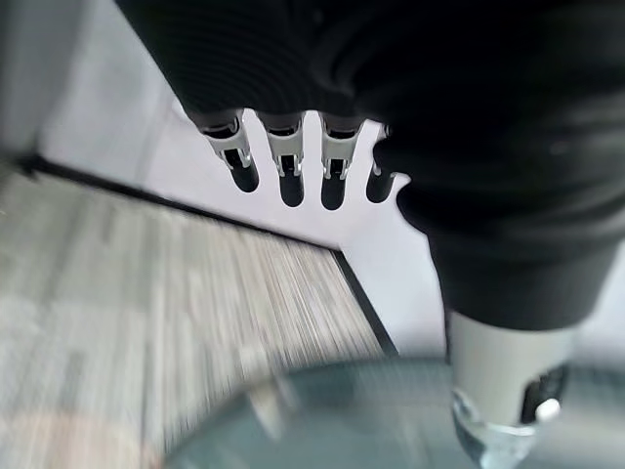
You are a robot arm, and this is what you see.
The camera is separated from the spot at column 108, row 302 by 58 centimeters.
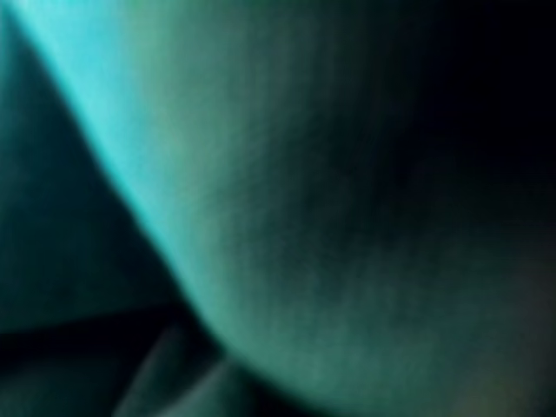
The camera is separated from the spot at column 191, row 205 by 7 centimeters.
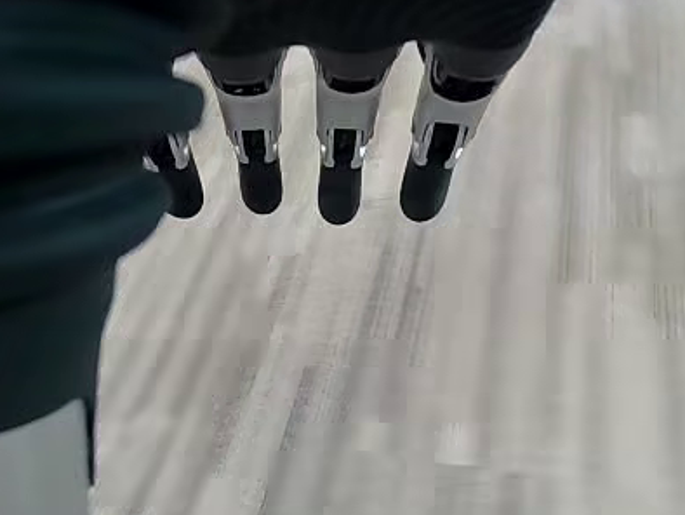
The camera is separated from the spot at column 385, row 14 by 9 centimeters.
